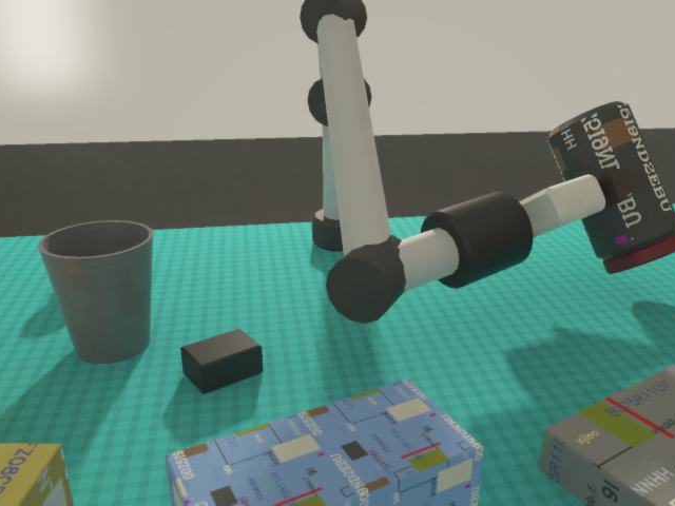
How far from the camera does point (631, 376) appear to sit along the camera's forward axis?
506 millimetres

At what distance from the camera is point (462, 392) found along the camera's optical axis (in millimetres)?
490

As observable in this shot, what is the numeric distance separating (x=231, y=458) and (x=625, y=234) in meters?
0.445

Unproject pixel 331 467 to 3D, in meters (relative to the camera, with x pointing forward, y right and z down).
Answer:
(0.295, -0.002, 0.097)

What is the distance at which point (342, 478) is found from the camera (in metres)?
0.288

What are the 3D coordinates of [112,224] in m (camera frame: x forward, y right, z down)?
(0.562, -0.189, -0.024)

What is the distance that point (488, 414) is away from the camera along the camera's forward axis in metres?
0.463

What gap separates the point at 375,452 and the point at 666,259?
1.842 ft

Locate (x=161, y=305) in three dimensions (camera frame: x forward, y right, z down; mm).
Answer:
(631, -166, 50)

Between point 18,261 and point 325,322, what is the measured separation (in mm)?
366

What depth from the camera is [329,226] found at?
0.742m

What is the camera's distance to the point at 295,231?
81.8cm

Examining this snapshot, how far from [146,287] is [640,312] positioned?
449 mm

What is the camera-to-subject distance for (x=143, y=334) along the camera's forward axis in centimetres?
54.7

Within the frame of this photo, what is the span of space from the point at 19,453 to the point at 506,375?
1.121 ft

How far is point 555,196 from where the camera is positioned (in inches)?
20.06

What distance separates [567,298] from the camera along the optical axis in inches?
25.04
